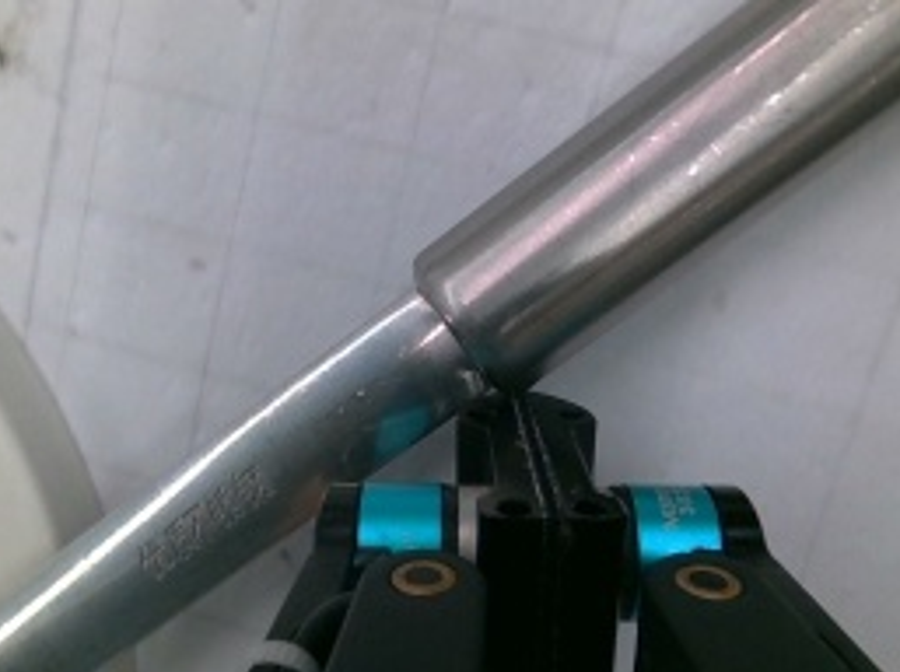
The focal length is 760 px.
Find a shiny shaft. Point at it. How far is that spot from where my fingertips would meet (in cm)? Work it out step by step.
Where the fingertips would meet: pixel (509, 469), depth ≈ 11.4 cm
Shiny shaft: pixel (751, 103), depth ≈ 9.5 cm
Ahead = object depth - fingertip depth = 9.5 - 11.4 = -1.9 cm
Right of the fingertips ≈ 2.9 cm
Down from the fingertips ≈ -4.7 cm
Straight-line distance = √(ahead² + right² + down²) = √((-1.9)² + 2.9² + (-4.7)²) = 5.8 cm
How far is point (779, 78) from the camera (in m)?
0.094
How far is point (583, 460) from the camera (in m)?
0.082
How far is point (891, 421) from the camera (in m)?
0.109
